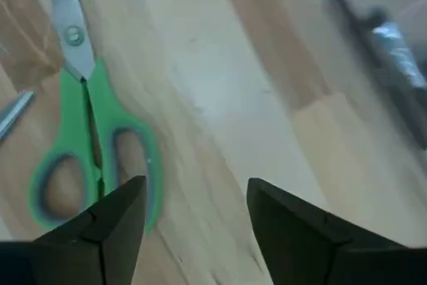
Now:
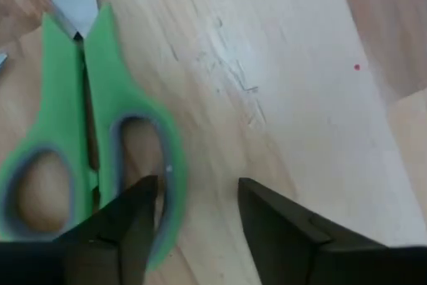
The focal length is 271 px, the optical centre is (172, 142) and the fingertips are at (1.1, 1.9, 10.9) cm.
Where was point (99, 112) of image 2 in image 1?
[99, 127]
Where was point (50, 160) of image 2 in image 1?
[68, 162]
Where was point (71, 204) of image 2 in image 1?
[84, 191]
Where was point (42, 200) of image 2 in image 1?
[64, 191]
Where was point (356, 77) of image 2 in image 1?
[266, 99]
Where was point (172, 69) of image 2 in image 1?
[146, 99]
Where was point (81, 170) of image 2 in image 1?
[90, 166]
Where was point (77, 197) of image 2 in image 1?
[89, 187]
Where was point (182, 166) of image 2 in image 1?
[157, 161]
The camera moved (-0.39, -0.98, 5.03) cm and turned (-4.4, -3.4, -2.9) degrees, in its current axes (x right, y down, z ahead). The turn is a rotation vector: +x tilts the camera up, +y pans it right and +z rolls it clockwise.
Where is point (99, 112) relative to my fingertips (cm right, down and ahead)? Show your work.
Match in image 1: (99, 127)
Lens distortion: small
Corrected for the turn = (99, 127) rotated by (4.4, 3.4, 2.9) degrees = (117, 103)
Disparity in x = 117 − 99 = 18 px
Pixels from centre = 117 − 172 = -55 px
Depth = (focal length × move right − pixels from centre × move ahead) ÷ disparity = (271 × (-0.39) − (-55) × 5.03) ÷ 18 = (-105.69 − (-276.65)) ÷ 18 = 170.96 ÷ 18 = 9.5 cm
Right of the camera = (x − centre x) × depth ÷ focal length = (99 − 172) × 9.5 ÷ 271 = -2.6 cm
Down from the camera = (y − centre y) × depth ÷ focal length = (112 − 142) × 9.5 ÷ 271 = -1.1 cm
From the fingertips = (right, down, depth) − fingertips = (-2.6, -1.1, 9.5) − (1.1, 1.9, 10.9) = (-3.7, -3.0, -1.4) cm
Between the fingers? no
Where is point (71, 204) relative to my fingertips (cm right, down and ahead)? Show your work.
Match in image 1: (84, 191)
Lens distortion: small
Corrected for the turn = (84, 191) rotated by (4.4, 3.4, 2.9) degrees = (100, 165)
Disparity in y = 165 − 204 = -39 px
Pixels from centre = 165 − 142 = 23 px
Depth = (focal length × move down − pixels from centre × move ahead) ÷ disparity = (271 × (-0.98) − 23 × 5.03) ÷ (-39) = (-265.58 − 115.69) ÷ (-39) = -381.27 ÷ (-39) = 9.8 cm
Right of the camera = (x − centre x) × depth ÷ focal length = (71 − 172) × 9.8 ÷ 271 = -3.7 cm
Down from the camera = (y − centre y) × depth ÷ focal length = (204 − 142) × 9.8 ÷ 271 = 2.2 cm
From the fingertips = (right, down, depth) − fingertips = (-3.7, 2.2, 9.8) − (1.1, 1.9, 10.9) = (-4.8, 0.3, -1.1) cm
Between the fingers? maybe
